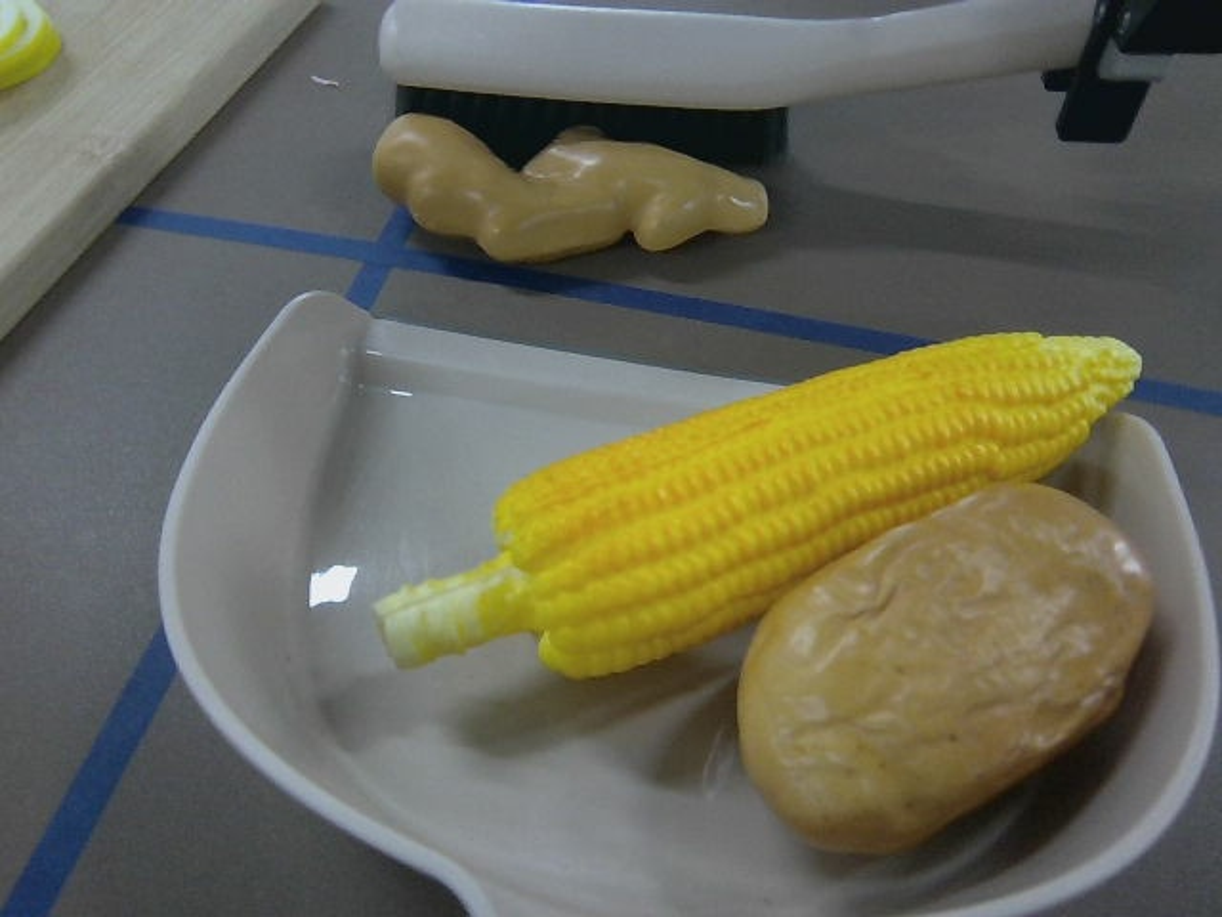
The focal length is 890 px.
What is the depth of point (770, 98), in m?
0.28
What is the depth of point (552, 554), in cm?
18.2
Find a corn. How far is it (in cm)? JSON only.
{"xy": [663, 535], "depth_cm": 18.2}
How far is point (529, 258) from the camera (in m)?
0.30
